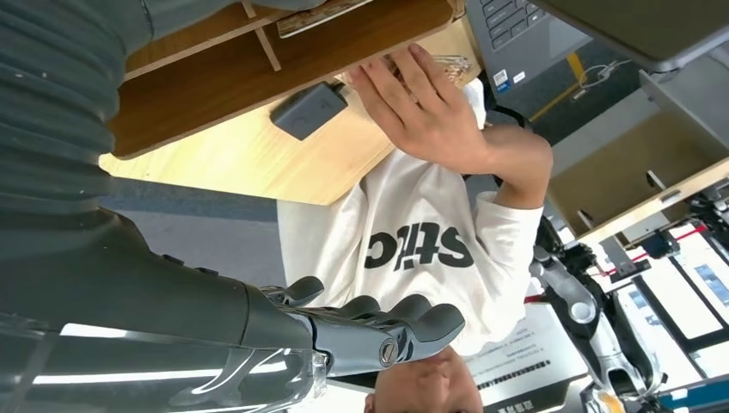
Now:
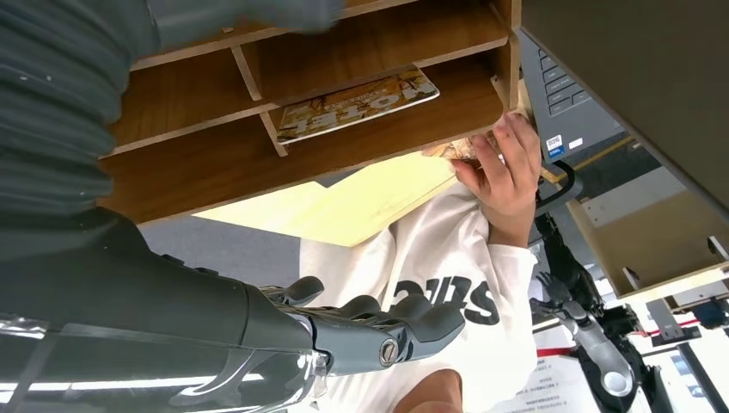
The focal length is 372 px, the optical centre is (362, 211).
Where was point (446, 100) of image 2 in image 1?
[405, 11]
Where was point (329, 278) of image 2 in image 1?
[309, 238]
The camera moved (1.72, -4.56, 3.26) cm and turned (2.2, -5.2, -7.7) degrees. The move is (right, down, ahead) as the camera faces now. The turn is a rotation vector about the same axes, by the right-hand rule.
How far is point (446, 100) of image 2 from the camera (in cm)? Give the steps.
In image 1: (405, 11)
Lens distortion: small
Without the rotation = (405, 11) rotated by (-2.2, 5.2, 7.7) degrees = (464, 35)
Disparity in y = 35 - 100 = -65 px
Pixels from centre = 35 - 211 = -176 px
Depth = (focal length * move down - pixels from centre * move ahead) / disparity = (372 * (-4.56) - (-176) * 3.26) / (-65) = (-1696.32 - (-573.76)) / (-65) = -1122.56 / (-65) = 17.3 cm
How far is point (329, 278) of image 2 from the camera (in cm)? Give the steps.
In image 1: (309, 238)
Lens distortion: small
Without the rotation = (309, 238) rotated by (-2.2, 5.2, 7.7) degrees = (339, 247)
Disparity in y = 247 - 278 = -31 px
Pixels from centre = 247 - 211 = 36 px
Depth = (focal length * move down - pixels from centre * move ahead) / disparity = (372 * (-4.56) - 36 * 3.26) / (-31) = (-1696.32 - 117.36) / (-31) = -1813.68 / (-31) = 58.5 cm
